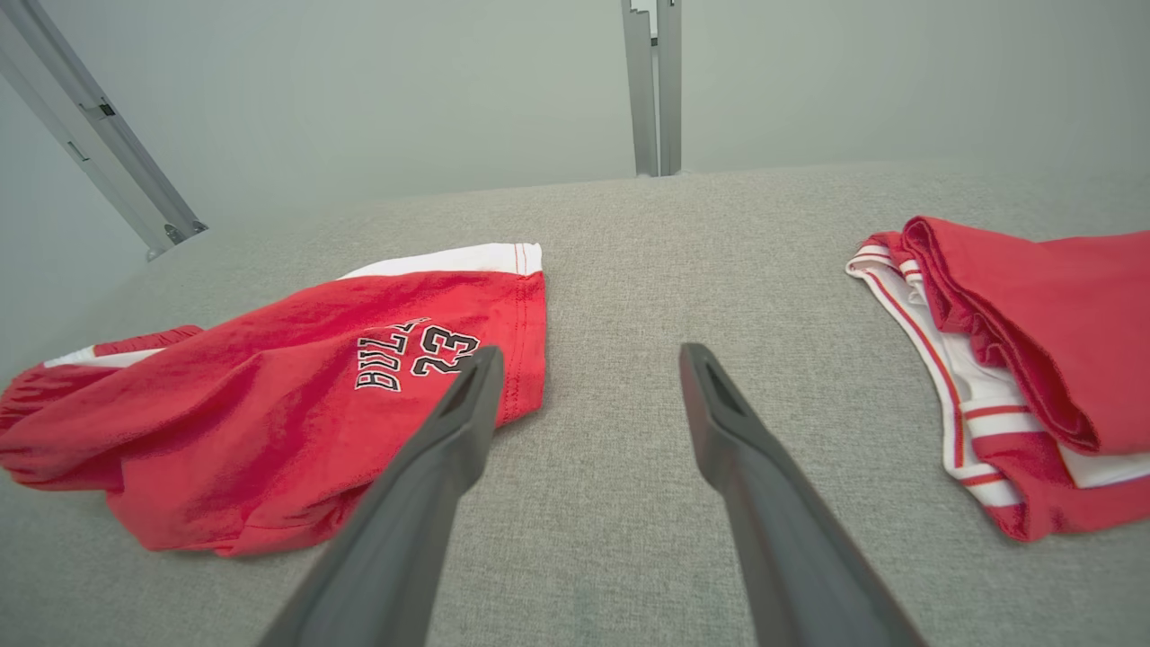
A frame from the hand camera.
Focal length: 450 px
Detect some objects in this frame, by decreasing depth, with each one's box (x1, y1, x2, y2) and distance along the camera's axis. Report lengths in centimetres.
folded red clothing: [0, 244, 545, 556]; 21.3 cm
red jersey: [847, 217, 1150, 541]; 19.3 cm
folded red clothing: [846, 233, 1150, 541]; 16.0 cm

